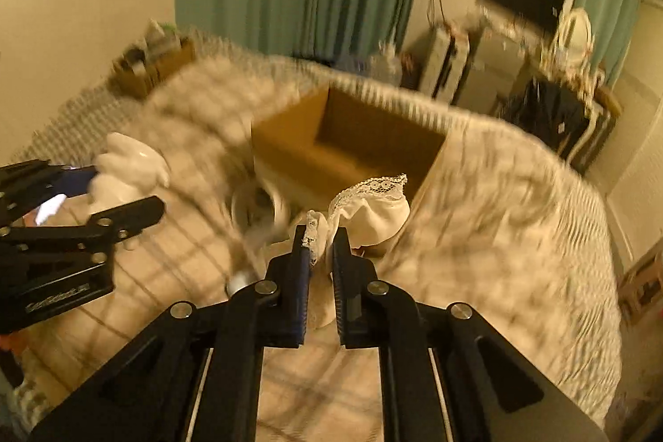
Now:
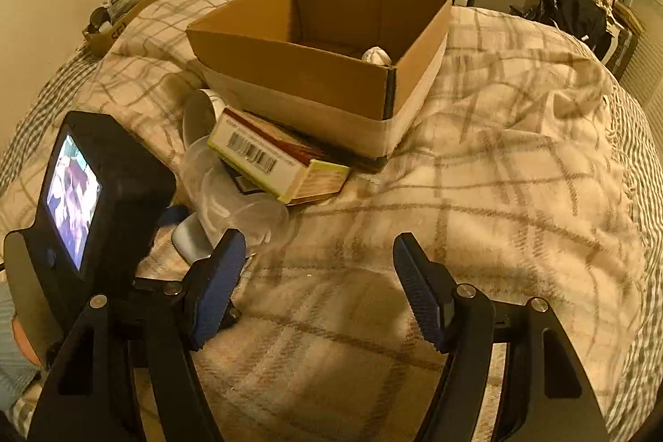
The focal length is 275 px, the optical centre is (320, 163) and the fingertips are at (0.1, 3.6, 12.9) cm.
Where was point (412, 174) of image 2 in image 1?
[403, 263]
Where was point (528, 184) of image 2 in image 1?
[477, 277]
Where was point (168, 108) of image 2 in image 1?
[218, 183]
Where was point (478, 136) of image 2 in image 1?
[450, 241]
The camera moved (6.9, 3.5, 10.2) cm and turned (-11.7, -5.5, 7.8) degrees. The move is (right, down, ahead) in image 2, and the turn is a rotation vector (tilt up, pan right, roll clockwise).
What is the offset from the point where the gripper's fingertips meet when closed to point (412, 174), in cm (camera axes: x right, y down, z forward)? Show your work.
Same point in image 1: (403, 263)
Lens distortion: too large to triangulate
Depth ≈ 21.5 cm
Right of the camera ≈ 7.5 cm
Down from the camera ≈ 0.9 cm
Offset = (right, down, depth) − fingertips = (7.5, 0.9, 21.5) − (0.1, 3.6, 12.9) = (7.4, -2.7, 8.6) cm
Would the fingertips close on that exact spot? no
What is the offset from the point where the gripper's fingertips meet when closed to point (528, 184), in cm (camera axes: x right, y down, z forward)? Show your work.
Same point in image 1: (477, 277)
Lens distortion: too large to triangulate
Depth ≈ 15.1 cm
Right of the camera ≈ 14.6 cm
Down from the camera ≈ 1.5 cm
Offset = (right, down, depth) − fingertips = (14.6, 1.5, 15.1) − (0.1, 3.6, 12.9) = (14.5, -2.1, 2.2) cm
Would the fingertips close on that exact spot? no
